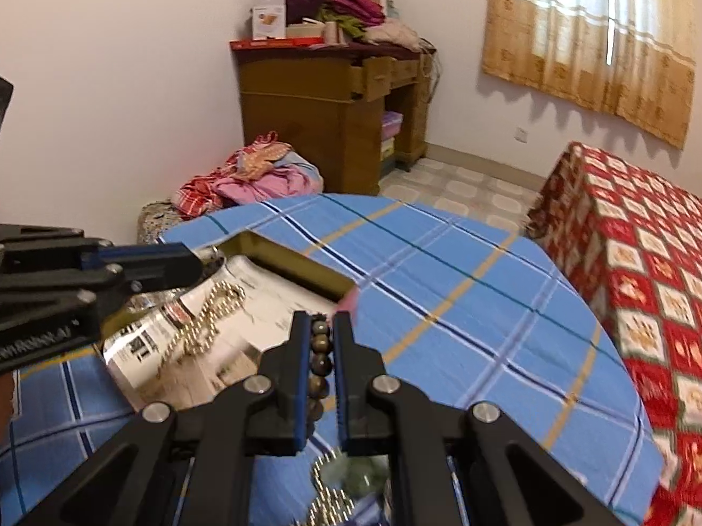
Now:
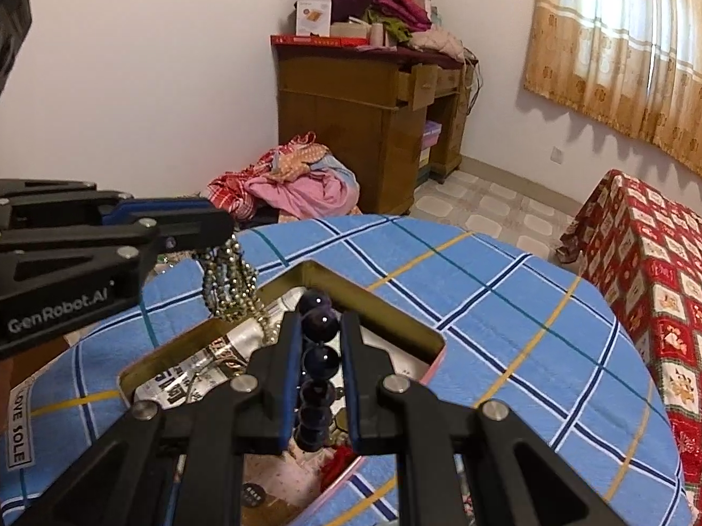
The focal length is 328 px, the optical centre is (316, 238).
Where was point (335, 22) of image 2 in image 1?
[290, 24]
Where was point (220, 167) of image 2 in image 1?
[190, 173]
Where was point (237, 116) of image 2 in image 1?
[202, 121]
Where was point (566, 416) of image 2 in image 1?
[496, 356]
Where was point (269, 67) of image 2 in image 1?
[230, 72]
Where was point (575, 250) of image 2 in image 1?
[544, 224]
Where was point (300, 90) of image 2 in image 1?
[260, 92]
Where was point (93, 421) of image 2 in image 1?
[70, 375]
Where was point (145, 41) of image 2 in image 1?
[110, 56]
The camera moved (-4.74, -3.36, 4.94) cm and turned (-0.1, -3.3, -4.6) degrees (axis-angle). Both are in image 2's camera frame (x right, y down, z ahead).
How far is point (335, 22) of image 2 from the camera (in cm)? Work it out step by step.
Match in image 1: (290, 24)
Lens distortion: too large to triangulate
Estimated depth ≈ 116.0 cm
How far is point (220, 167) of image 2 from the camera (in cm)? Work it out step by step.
Match in image 1: (190, 173)
Lens distortion: too large to triangulate
Estimated depth ≈ 129.8 cm
